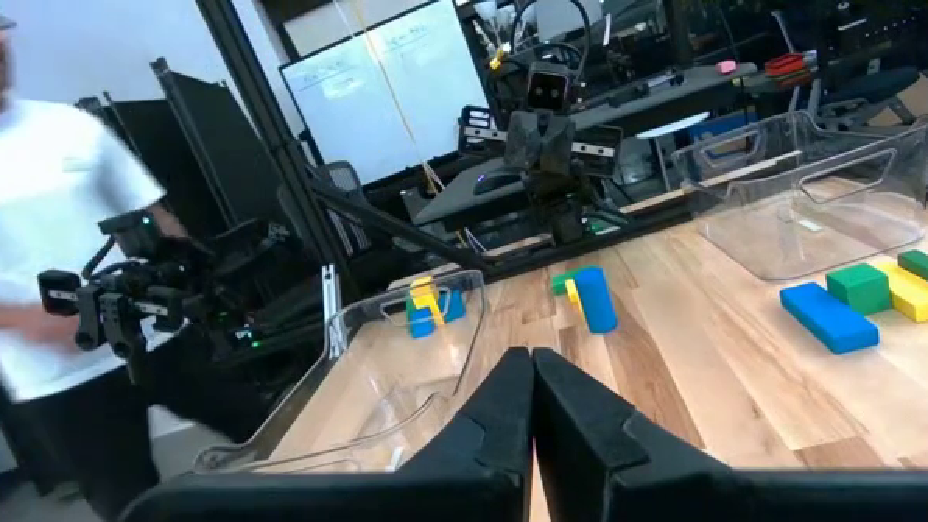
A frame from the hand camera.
Does hugging the left side of the frame give more or less clearance from the yellow block near <922, 301> than hugging the right side? -> More.
Nudging the yellow block near <922, 301> sideways with fingers on its left side in the camera's view: toward the gripper or away from the gripper? -> Away from the gripper.
